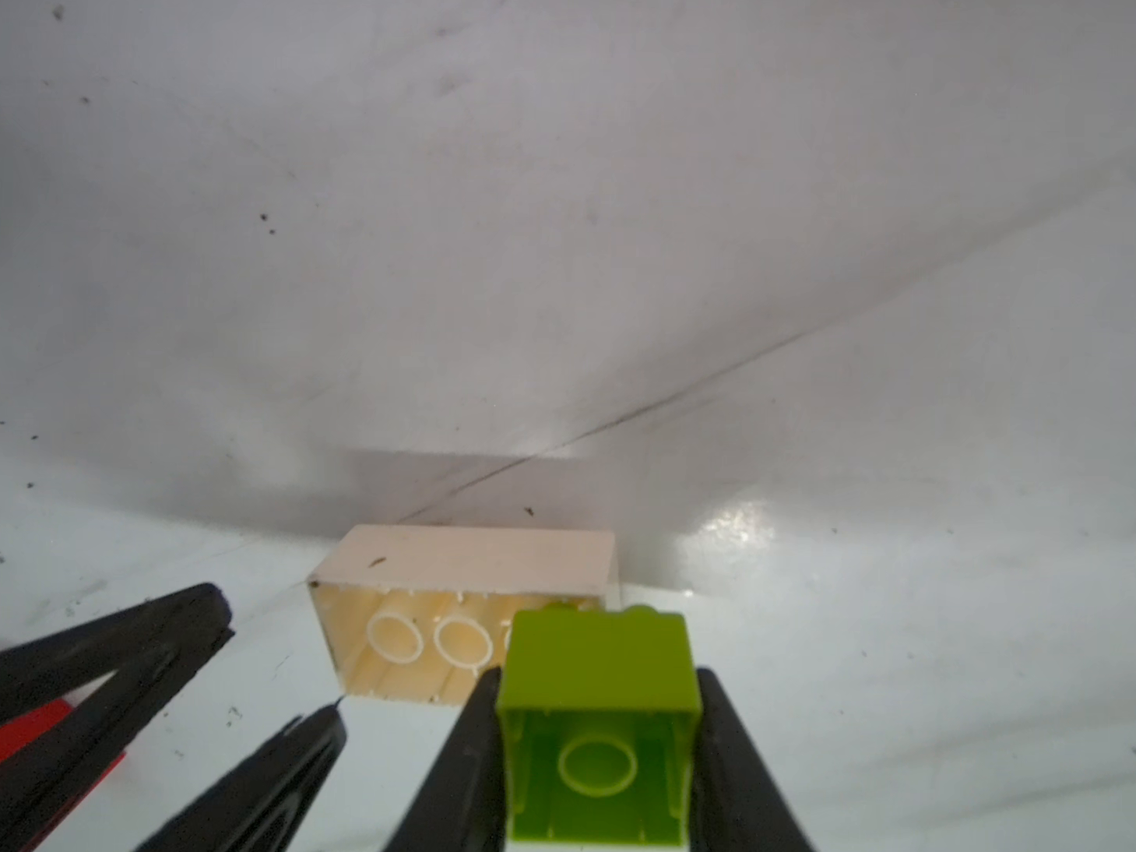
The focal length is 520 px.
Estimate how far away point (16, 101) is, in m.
0.107
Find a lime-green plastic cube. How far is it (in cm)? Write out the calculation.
Position in the image: (598, 699)
Opposite edges: (500, 722), (697, 727)
Size in the image = √((697 - 500)² + (727 - 722)²) = 197 px
Actual size ≈ 3.0 cm
Distance from the camera = focal length · actual size / size in the image = 520 · 3.0 / 197 = 7.9 cm
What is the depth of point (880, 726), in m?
0.127
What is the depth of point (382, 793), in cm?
17.1
